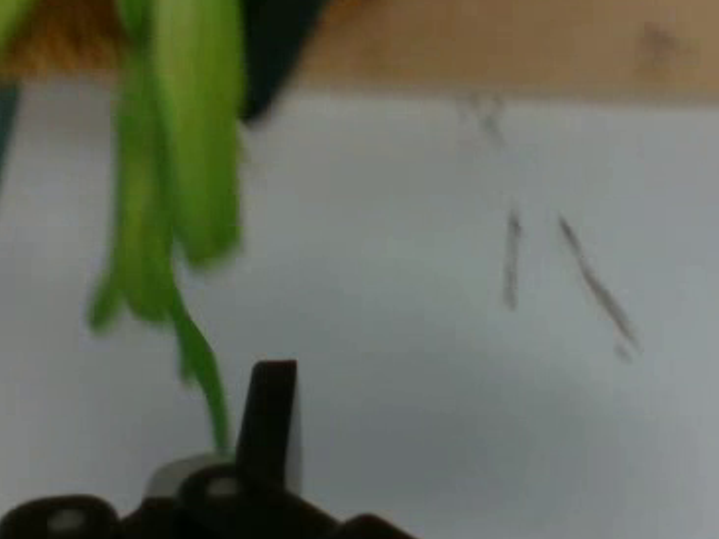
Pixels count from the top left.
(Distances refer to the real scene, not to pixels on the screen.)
I'd like to know the distance between point 609,221 and point 2,374. Reply in plain English. ~19.3 cm
Report the point-to-point distance between point 187,374 and point 594,364. Reply in plain English. That's roughly 12.1 cm.
In this picture, how far from the camera is point 609,221? Reply in plain English. Around 34.5 cm.
depth from camera for point 187,374
Reply in plain English. Point 187,374 sits about 36.2 cm away.
Checking: how far is point 594,364 from my camera right now? Reply in plain English. Point 594,364 sits about 33.6 cm away.
